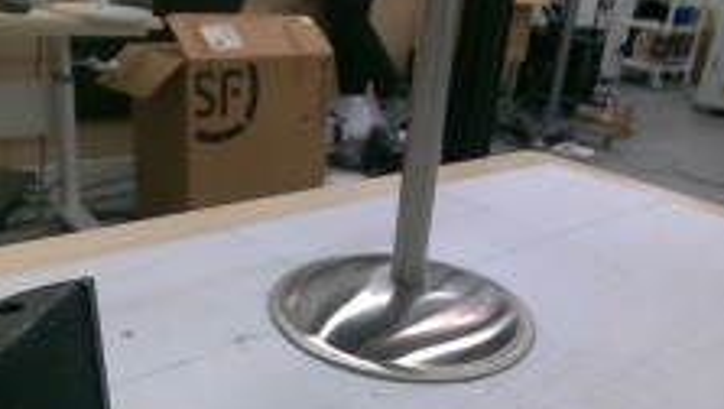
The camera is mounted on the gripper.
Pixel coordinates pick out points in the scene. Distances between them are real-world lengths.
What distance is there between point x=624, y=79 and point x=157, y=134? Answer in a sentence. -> My estimate is 458cm.
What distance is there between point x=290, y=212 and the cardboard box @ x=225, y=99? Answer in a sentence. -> My estimate is 147cm.
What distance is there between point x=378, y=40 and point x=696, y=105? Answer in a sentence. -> My estimate is 323cm.
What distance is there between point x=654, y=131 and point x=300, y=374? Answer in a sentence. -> My estimate is 437cm.
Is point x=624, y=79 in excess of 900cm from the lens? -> No.
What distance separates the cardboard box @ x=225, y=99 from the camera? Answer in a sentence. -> It's 195cm away.
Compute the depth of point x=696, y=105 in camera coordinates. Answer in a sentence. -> I'd estimate 524cm.
